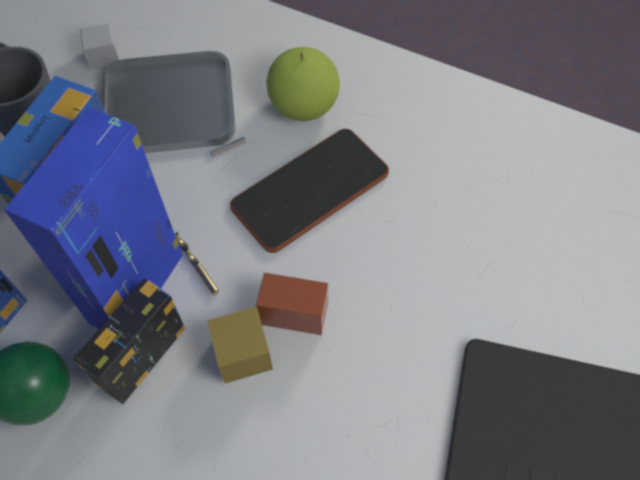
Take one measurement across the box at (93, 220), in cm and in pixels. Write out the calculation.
Real span ≈ 10.2 cm
Endpoints: (42, 259), (153, 176)
Span in the image = √((153 − 42)² + (259 − 176)²) = 139 px
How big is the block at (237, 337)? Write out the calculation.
Real span ≈ 5.8 cm
Endpoints: (231, 313), (249, 376)
Span in the image = √((249 − 231)² + (376 − 313)²) = 66 px
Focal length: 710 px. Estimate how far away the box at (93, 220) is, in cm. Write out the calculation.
Depth = focal length × real span / span in the image = 710 × 10.2 / 139 = 52.1 cm
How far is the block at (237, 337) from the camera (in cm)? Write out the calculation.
Depth = focal length × real span / span in the image = 710 × 5.8 / 66 = 62.4 cm
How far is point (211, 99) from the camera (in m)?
0.757
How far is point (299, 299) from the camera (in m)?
0.598
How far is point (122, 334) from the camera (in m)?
0.554
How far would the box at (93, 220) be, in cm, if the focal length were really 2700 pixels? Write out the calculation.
Depth = focal length × real span / span in the image = 2700 × 10.2 / 139 = 198.1 cm
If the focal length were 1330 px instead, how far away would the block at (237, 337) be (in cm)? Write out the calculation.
Depth = focal length × real span / span in the image = 1330 × 5.8 / 66 = 116.9 cm
